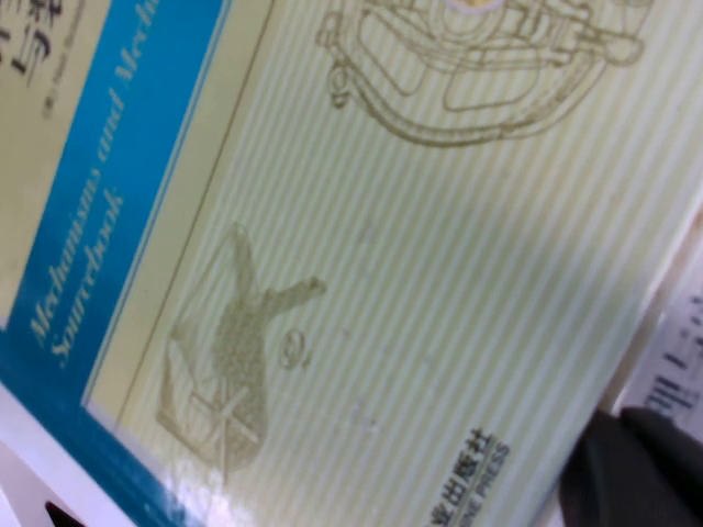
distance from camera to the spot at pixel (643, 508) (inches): 3.2
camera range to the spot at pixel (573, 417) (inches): 4.4
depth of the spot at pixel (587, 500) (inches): 3.9
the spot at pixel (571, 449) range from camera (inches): 4.5
